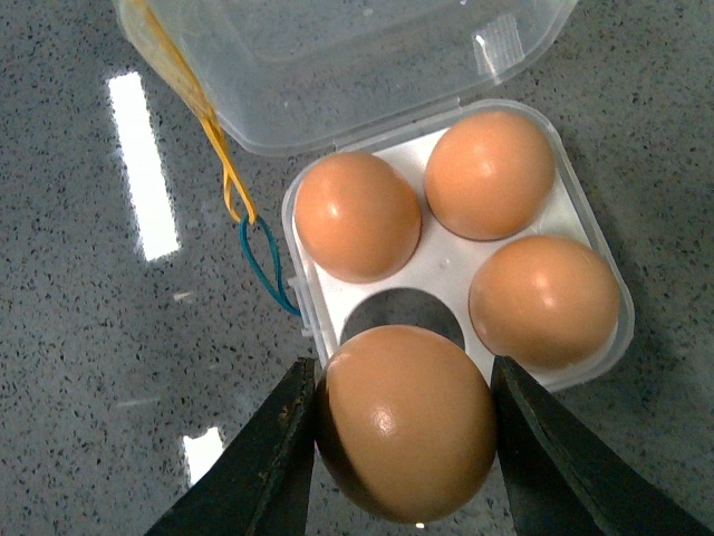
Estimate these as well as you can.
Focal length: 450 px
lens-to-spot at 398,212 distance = 0.135 meters
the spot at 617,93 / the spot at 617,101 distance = 0.004 meters
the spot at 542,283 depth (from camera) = 0.121 meters
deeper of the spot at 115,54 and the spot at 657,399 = The spot at 115,54
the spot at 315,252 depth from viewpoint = 0.138 meters
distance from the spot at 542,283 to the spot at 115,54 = 0.236 meters
